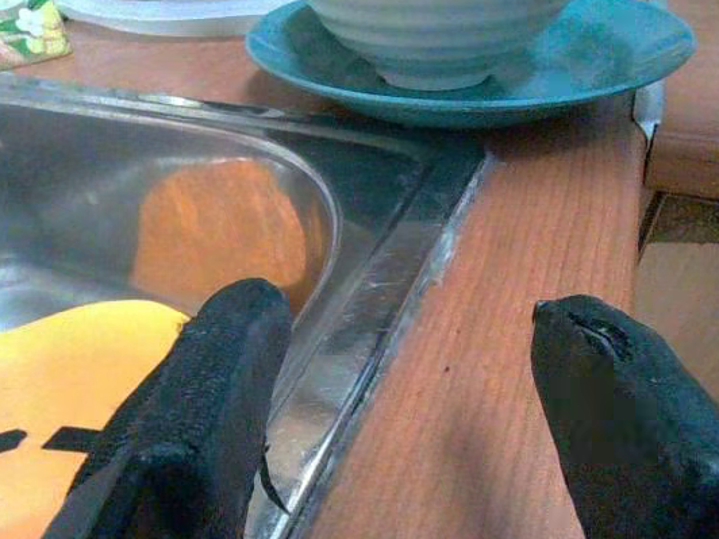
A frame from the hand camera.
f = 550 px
**Question:** Which has the larger distance to the camera, the point at (711, 315) or the point at (330, 24)?
**Answer:** point at (711, 315)

**Question:** I'd like the distance from the camera to the point at (516, 326). (Unit: inches) Digits only.
**Answer:** 7.0

**Question:** Please tell me the depth of the point at (280, 142) as seen from the camera. (Unit: inches) Digits only.
**Answer:** 10.9

